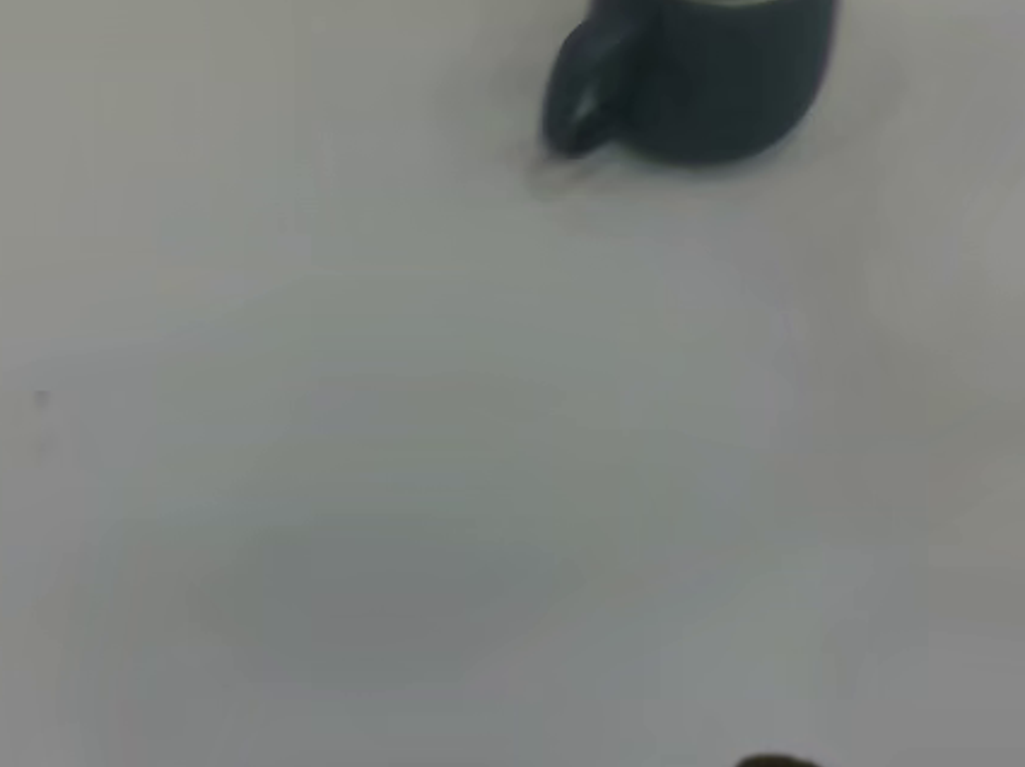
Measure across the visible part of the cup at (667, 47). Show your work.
Real size ≈ 9.8 cm
Edge pixels: (563, 47), (830, 47)
Size in pixels = 830 - 563 = 267 px
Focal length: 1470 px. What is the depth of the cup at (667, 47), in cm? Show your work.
Depth = focal length · real size / size in pixels = 1470 · 9.8 / 267 = 54.0 cm
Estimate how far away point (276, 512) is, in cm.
50.9
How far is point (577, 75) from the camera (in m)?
0.52
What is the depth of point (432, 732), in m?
0.48
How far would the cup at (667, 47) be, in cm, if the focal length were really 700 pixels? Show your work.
Depth = focal length · real size / size in pixels = 700 · 9.8 / 267 = 25.7 cm
